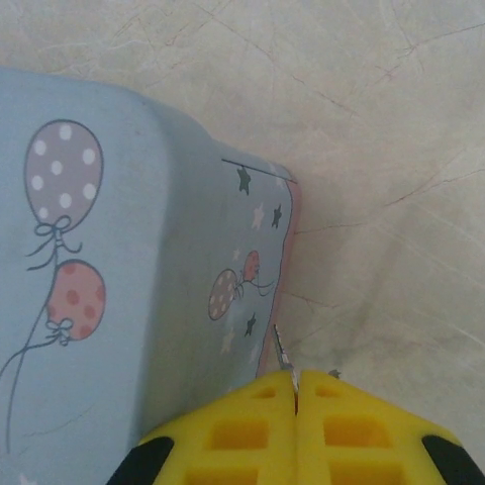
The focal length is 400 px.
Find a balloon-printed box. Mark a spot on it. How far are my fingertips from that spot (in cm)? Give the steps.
Where the fingertips would meet: at (295, 393), depth ≈ 9.3 cm
Balloon-printed box: at (130, 237), depth ≈ 5.9 cm
Ahead = object depth - fingertip depth = 5.9 - 9.3 = -3.4 cm
Right of the fingertips ≈ -2.5 cm
Down from the fingertips ≈ -3.6 cm
Distance = √(ahead² + right² + down²) = √((-3.4)² + (-2.5)² + (-3.6)²) = 5.5 cm
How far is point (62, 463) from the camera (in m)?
0.065
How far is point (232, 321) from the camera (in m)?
0.093
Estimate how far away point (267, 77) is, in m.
0.128
